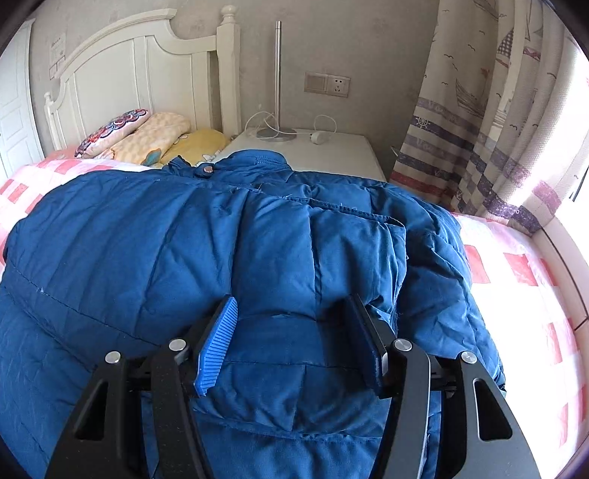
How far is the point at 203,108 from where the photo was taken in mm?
797

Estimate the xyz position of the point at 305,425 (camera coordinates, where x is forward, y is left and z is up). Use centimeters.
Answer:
(7.6, -0.5, -7.9)

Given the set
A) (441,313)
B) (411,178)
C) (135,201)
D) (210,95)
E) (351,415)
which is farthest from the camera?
(210,95)

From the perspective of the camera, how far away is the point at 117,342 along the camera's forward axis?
87 mm

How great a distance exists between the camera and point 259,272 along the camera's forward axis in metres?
0.118

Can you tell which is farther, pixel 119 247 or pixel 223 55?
pixel 223 55

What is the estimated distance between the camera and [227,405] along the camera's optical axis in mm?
76

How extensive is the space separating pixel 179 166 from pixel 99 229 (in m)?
0.178

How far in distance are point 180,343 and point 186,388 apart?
18 millimetres

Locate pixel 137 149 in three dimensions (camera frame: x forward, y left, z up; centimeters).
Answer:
(60.3, 52.3, 30.2)

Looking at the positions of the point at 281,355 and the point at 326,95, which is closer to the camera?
the point at 281,355

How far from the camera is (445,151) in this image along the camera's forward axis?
0.531 metres

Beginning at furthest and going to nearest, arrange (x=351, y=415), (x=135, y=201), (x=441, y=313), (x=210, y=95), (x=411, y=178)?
(x=210, y=95)
(x=411, y=178)
(x=135, y=201)
(x=441, y=313)
(x=351, y=415)

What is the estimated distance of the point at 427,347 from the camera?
0.101 m

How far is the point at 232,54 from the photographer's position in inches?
24.78

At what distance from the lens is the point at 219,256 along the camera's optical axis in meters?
0.124

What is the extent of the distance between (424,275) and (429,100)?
1.909 ft

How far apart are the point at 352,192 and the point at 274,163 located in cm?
12.3

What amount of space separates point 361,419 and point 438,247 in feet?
0.389

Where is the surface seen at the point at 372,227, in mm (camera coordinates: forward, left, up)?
(137, -48, 8)

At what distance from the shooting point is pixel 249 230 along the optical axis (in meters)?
0.134

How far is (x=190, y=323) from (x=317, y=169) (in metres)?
0.576
